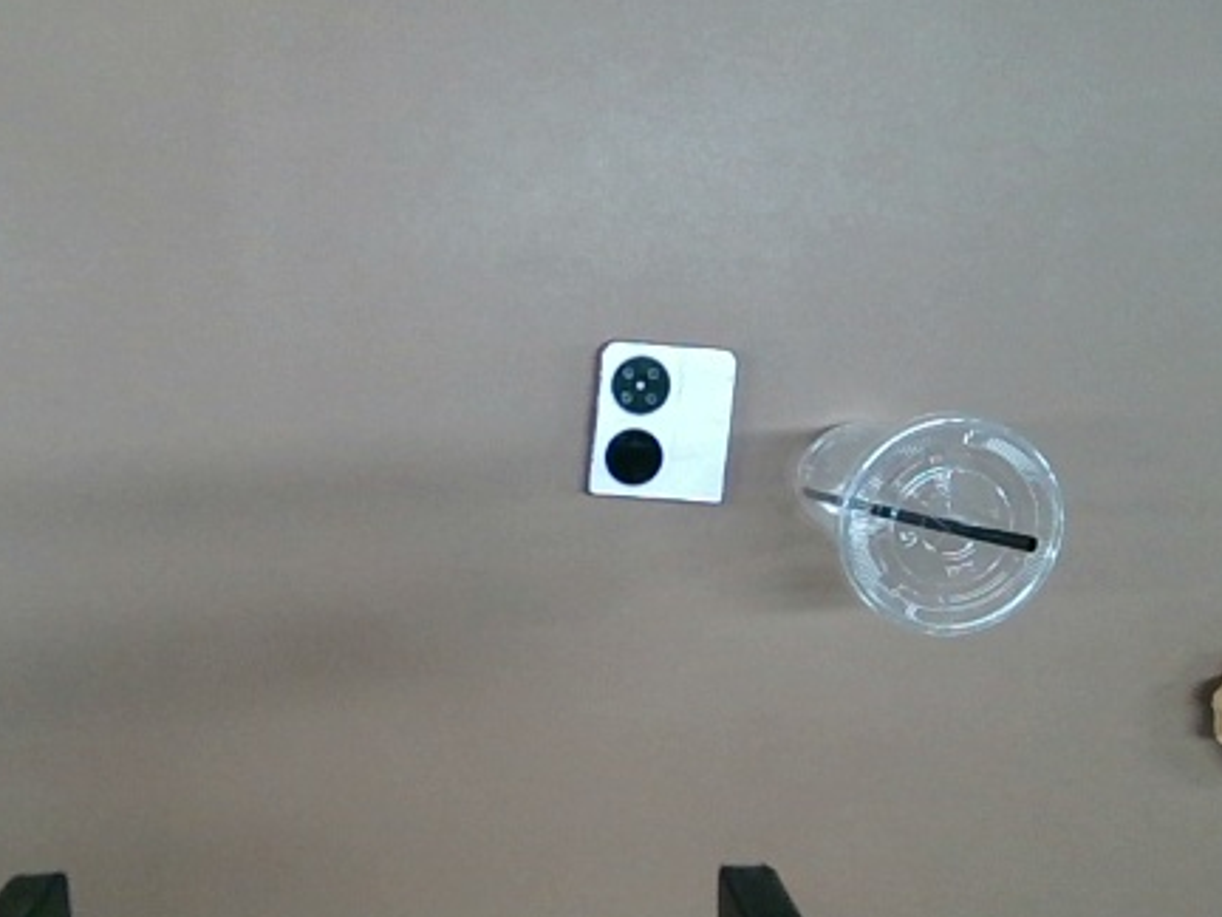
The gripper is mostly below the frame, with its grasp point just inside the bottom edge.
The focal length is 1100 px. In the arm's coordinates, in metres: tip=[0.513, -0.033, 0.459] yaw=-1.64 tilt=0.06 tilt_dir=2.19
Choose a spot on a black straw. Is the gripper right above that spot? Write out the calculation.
Black straw: at (943, 525)
Going straight down, the gripper lands at: (481, 466)
Offset right in the picture ~ 0.207 m
Offset up in the picture ~ -0.009 m
Picture right, in the arm's axes = (cos(yaw), sin(yaw)) = (cos(-1.64), sin(-1.64)) = (-0.069, -0.998)
Picture up, in the arm's axes = (-sin(yaw), cos(yaw)) = (0.998, -0.069)
Move = offset right * picture right + offset up * picture up = 0.207 * (-0.069, -0.998) + (-0.009) * (0.998, -0.069) = (-0.023, -0.206) m
Target = tip + move = (0.513, -0.033) + (-0.023, -0.206) = (0.490, -0.239) m
Distance to move = sqrt((-0.023)**2 + (-0.206)**2) = 0.207 m
Lined up (within 0.02 m)? 0.207 >= 0.02, so no
